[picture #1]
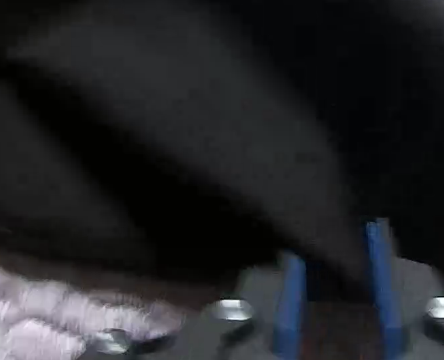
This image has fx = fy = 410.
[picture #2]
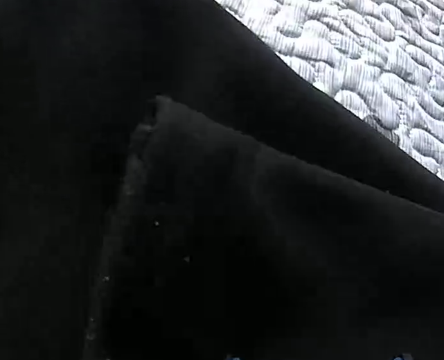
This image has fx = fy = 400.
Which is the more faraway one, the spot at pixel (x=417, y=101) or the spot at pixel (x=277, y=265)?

the spot at pixel (x=417, y=101)

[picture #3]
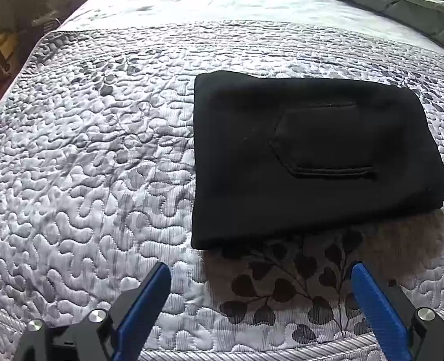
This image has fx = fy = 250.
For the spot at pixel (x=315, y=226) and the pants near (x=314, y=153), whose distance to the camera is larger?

the pants near (x=314, y=153)

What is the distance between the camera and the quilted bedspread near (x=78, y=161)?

about 297 mm

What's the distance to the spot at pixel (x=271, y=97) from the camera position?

about 274 mm

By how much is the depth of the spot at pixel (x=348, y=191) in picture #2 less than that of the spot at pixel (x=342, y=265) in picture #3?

98 mm

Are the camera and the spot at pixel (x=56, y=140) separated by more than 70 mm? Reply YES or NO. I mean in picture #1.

YES

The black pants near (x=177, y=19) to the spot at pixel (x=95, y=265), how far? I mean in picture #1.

about 85 mm

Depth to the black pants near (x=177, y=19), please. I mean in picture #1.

about 131 mm

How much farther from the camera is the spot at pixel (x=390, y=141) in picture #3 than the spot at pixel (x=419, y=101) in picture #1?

110 mm

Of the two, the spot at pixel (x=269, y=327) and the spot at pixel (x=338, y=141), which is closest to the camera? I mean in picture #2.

the spot at pixel (x=269, y=327)

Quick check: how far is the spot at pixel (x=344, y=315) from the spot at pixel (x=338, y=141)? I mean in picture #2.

about 66 mm

